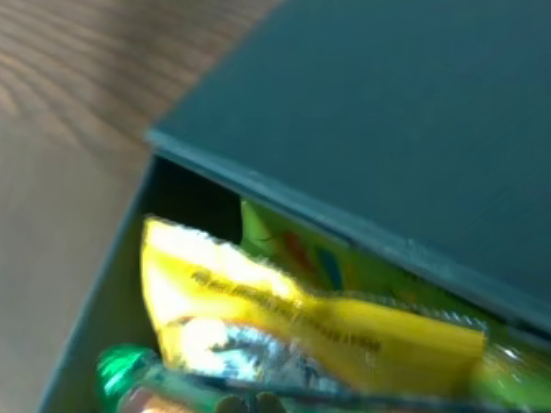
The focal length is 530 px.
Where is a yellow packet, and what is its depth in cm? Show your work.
Pixel: (248, 326)
Opposite edges: (143, 284), (456, 393)
Span in the image = sqrt((456 - 143)^2 + (393 - 284)^2) = 331 px
True span ≈ 10.1 cm
Depth = focal length * true span / span in the image = 530 * 10.1 / 331 = 16.2 cm
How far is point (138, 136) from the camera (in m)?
0.297
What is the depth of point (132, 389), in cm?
15.8
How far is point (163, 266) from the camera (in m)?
0.174
